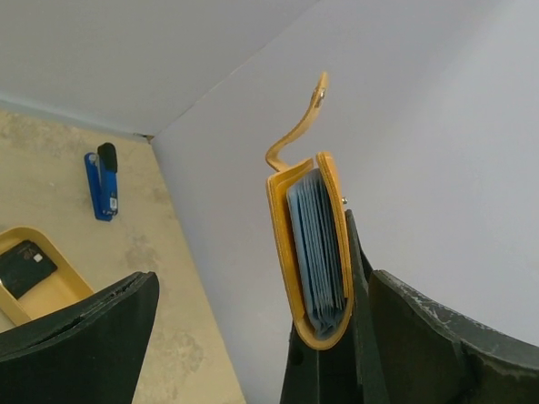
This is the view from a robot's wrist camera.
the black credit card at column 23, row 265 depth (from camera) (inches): 21.9
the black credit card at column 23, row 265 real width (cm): 7.2
